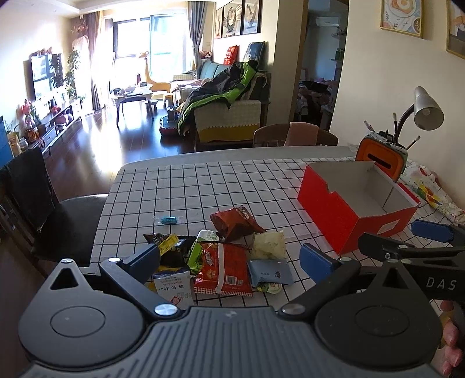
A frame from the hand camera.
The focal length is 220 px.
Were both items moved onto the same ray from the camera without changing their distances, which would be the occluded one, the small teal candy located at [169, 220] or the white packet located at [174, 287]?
The small teal candy.
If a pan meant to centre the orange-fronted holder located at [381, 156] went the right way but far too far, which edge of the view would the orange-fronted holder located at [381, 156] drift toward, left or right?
Left.
